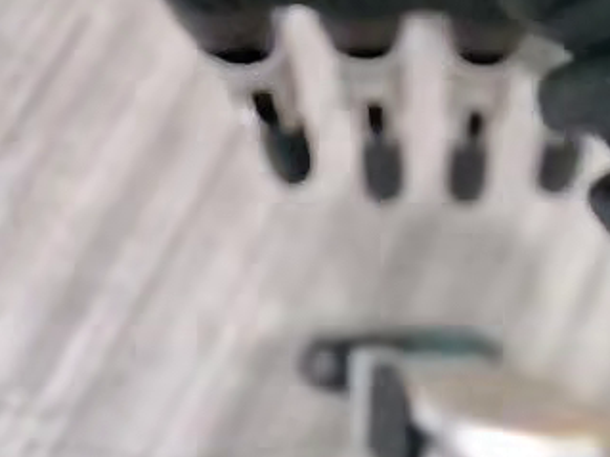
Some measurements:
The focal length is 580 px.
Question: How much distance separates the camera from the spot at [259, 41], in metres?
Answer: 0.135 m.

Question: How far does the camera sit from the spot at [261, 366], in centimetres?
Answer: 51.2 cm.

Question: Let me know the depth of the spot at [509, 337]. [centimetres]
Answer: 49.5 cm.

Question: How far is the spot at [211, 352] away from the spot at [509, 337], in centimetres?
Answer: 26.8 cm.

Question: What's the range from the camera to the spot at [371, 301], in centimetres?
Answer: 51.8 cm.

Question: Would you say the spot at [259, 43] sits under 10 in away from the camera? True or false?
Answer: True.

